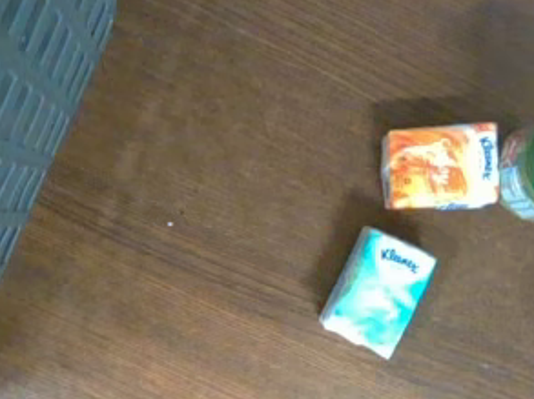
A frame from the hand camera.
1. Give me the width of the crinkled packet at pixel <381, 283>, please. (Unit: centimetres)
5.3 centimetres
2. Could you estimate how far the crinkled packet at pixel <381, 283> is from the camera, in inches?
15.3 inches
